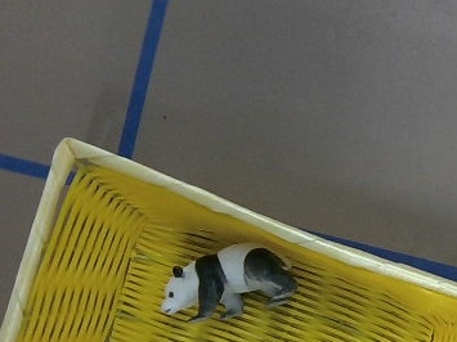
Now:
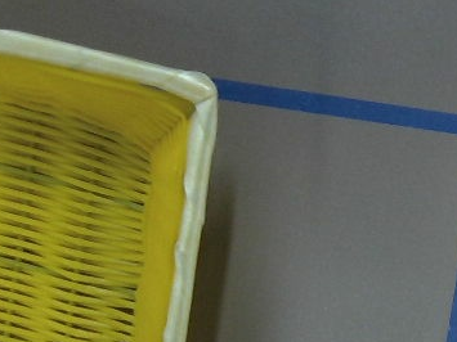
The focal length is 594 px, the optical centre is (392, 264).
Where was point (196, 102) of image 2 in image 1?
out of view
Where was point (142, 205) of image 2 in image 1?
out of view
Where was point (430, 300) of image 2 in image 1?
out of view
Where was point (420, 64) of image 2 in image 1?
out of view
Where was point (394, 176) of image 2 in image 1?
out of view
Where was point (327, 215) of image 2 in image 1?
out of view
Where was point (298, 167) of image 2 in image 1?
out of view
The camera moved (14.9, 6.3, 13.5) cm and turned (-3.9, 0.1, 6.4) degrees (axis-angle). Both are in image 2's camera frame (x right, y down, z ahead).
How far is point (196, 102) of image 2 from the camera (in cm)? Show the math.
Same point in image 1: out of view, so can't triangulate
Depth: about 23.8 cm
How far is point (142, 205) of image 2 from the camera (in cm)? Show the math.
Same point in image 1: out of view, so can't triangulate
Depth: about 29.7 cm
